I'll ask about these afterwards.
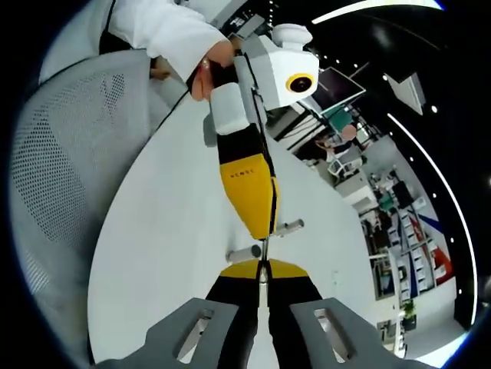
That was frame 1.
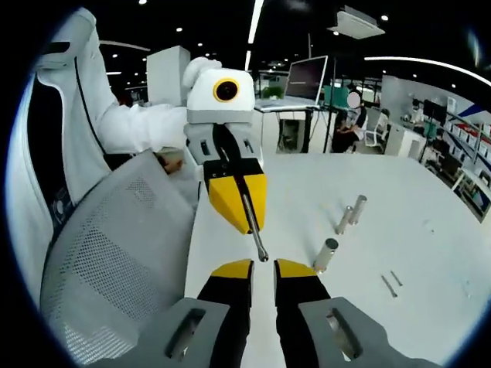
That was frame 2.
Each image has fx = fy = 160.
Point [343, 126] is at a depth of 1.982 m.
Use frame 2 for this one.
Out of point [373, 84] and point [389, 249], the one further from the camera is point [373, 84].
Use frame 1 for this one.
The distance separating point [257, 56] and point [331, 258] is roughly 0.558 m.
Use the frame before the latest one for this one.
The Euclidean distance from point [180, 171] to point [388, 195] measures 4.269 m.
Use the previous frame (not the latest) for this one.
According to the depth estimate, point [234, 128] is 0.087 m from the camera.
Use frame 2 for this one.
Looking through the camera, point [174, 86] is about 3.401 m away.
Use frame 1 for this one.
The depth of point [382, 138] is 4.156 m.
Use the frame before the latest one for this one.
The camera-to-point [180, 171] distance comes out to 0.271 m.
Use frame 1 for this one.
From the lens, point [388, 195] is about 2.932 m away.
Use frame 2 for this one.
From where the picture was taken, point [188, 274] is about 0.216 m away.
